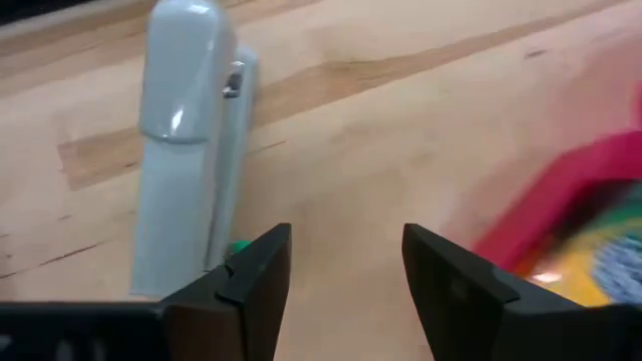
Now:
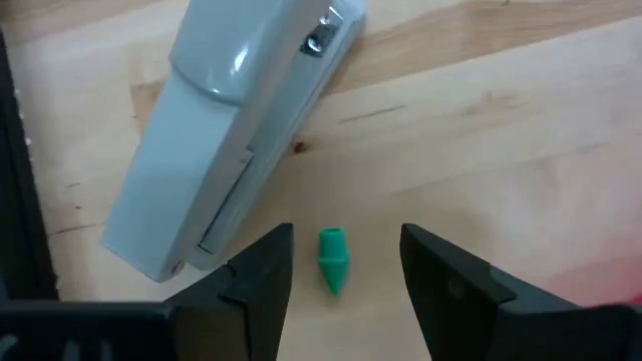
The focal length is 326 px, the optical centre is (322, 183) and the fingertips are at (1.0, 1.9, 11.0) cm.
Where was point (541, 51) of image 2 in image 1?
[377, 94]
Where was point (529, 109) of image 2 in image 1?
[375, 135]
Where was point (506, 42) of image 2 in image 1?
[353, 89]
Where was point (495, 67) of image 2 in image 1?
[348, 107]
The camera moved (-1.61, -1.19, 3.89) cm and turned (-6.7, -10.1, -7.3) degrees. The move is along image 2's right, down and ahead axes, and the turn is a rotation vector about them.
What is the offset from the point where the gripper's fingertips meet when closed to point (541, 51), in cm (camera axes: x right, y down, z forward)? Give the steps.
Match in image 1: (377, 94)
Lens distortion: small
Without the rotation = (377, 94) rotated by (6.7, 10.1, 7.3) degrees = (457, 58)
Parallax in x = 457 - 541 = -84 px
Pixels from centre = 457 - 322 = 135 px
Depth = (focal length · move right - pixels from centre · move ahead) / parallax = (326 · (-1.61) - 135 · 3.89) / (-84) = (-524.86 - 525.15) / (-84) = -1050.01 / (-84) = 12.5 cm
Right of the camera = (x - centre x) · depth / focal length = (541 - 322) · 12.5 / 326 = 8.4 cm
Down from the camera = (y - centre y) · depth / focal length = (51 - 183) · 12.5 / 326 = -5.1 cm
From the fingertips = (right, down, depth) - fingertips = (8.4, -5.1, 12.5) - (1.0, 1.9, 11.0) = (7.4, -7.0, 1.5) cm
Between the fingers? no
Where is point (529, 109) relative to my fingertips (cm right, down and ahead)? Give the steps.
Match in image 1: (375, 135)
Lens distortion: small
Without the rotation = (375, 135) rotated by (6.7, 10.1, 7.3) degrees = (447, 103)
Parallax in x = 447 - 529 = -82 px
Pixels from centre = 447 - 322 = 125 px
Depth = (focal length · move right - pixels from centre · move ahead) / parallax = (326 · (-1.61) - 125 · 3.89) / (-82) = (-524.86 - 486.25) / (-82) = -1011.11 / (-82) = 12.3 cm
Right of the camera = (x - centre x) · depth / focal length = (529 - 322) · 12.3 / 326 = 7.8 cm
Down from the camera = (y - centre y) · depth / focal length = (109 - 183) · 12.3 / 326 = -2.8 cm
From the fingertips = (right, down, depth) - fingertips = (7.8, -2.8, 12.3) - (1.0, 1.9, 11.0) = (6.8, -4.7, 1.3) cm
Between the fingers? no
